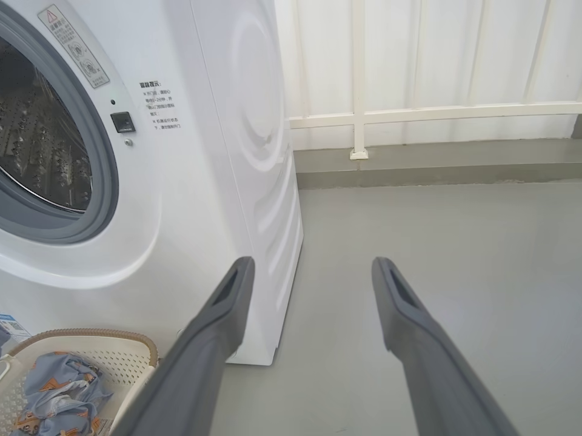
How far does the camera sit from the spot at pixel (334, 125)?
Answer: Roughly 111.1 centimetres
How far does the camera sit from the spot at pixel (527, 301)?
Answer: Roughly 58.8 centimetres
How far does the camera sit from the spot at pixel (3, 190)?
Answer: Roughly 49.0 centimetres
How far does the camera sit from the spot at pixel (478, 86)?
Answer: Roughly 98.3 centimetres
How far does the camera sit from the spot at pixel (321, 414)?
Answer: Roughly 47.5 centimetres
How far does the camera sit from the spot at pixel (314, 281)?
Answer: Roughly 73.8 centimetres
